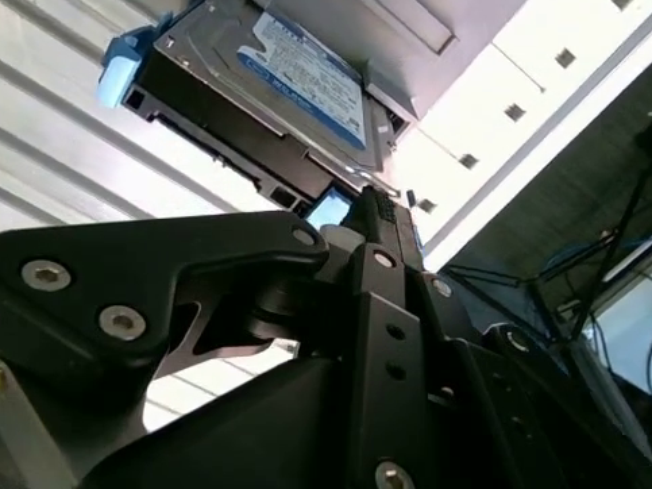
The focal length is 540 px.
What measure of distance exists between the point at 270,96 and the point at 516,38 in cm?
18.4

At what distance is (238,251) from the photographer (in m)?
0.10

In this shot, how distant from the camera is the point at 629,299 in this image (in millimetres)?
1248

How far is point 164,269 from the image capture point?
90 mm

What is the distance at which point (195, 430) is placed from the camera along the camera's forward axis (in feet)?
0.23

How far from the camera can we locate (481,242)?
1.31 m

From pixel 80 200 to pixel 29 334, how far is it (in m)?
0.31

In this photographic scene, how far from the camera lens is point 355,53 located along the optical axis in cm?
29.3

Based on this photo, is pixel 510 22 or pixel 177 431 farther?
pixel 510 22

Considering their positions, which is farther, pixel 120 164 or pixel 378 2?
pixel 120 164

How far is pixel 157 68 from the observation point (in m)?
0.16

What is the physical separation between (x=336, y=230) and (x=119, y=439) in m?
0.08

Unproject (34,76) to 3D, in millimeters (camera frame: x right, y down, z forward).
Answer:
(-168, -97, 312)

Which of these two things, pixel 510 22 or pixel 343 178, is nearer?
pixel 343 178

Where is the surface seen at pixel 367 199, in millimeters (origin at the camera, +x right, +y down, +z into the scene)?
(12, -13, 159)

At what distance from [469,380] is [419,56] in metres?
0.24

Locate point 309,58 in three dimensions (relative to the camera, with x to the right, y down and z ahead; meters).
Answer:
(-0.007, -0.085, 0.247)

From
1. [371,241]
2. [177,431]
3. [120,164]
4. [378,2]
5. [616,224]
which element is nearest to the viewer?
[177,431]

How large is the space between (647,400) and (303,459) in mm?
1738

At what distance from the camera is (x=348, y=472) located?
0.06 meters

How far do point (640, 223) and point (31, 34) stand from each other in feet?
4.35

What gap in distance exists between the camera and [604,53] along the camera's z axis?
30.1 cm

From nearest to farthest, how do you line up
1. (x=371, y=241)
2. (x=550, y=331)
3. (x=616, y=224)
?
(x=371, y=241)
(x=550, y=331)
(x=616, y=224)
